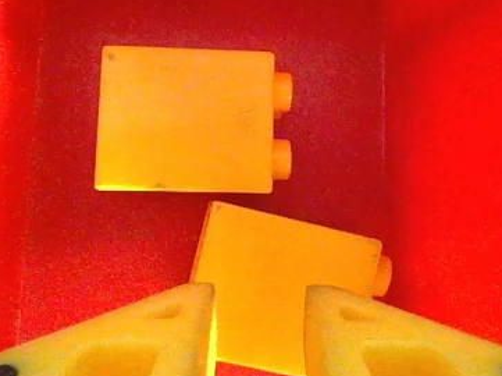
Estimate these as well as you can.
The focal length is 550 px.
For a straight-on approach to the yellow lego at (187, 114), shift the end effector 2 cm to the left and 2 cm up.
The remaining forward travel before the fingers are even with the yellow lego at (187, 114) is 4 cm.
